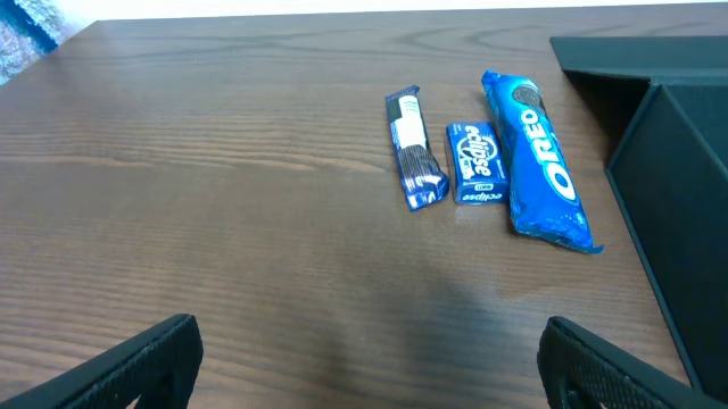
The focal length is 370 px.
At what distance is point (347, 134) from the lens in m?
0.355

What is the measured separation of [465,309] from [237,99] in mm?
331

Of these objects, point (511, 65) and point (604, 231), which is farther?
point (511, 65)

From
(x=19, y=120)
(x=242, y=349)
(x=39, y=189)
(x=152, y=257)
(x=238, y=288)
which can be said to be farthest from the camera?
(x=19, y=120)

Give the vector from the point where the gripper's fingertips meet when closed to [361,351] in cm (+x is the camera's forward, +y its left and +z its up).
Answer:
(12.2, 0.2, -5.3)

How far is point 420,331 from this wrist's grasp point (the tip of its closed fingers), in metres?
0.139

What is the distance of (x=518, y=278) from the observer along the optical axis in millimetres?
241

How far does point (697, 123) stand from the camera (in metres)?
0.215

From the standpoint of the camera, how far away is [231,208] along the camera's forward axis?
0.301 meters

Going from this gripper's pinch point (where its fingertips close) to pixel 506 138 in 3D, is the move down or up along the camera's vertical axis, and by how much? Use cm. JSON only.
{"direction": "up", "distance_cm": 8.6}

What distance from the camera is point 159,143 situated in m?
0.367

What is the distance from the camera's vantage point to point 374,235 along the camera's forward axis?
27.2 cm

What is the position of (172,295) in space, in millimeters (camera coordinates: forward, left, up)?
(251, 133, -62)

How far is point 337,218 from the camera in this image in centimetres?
28.6

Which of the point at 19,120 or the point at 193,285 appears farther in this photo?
the point at 19,120

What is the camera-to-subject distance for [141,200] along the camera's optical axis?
315 mm

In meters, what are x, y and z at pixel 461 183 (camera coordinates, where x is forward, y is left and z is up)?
(0.273, -0.070, 0.016)

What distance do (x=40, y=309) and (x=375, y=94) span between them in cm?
33.5

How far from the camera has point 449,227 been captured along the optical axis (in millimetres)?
272

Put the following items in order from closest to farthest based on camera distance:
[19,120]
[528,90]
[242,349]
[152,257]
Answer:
[242,349] → [152,257] → [528,90] → [19,120]

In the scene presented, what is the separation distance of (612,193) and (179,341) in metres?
0.309

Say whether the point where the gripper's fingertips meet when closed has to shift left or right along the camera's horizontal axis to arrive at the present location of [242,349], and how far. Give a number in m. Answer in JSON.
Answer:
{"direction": "left", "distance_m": 0.074}

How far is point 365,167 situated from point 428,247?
97 mm

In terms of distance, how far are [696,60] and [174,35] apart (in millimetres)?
668

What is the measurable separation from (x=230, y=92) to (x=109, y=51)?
253 millimetres

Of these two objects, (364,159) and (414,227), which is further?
(364,159)

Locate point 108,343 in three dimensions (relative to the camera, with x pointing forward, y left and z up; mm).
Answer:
(231, 163, -88)
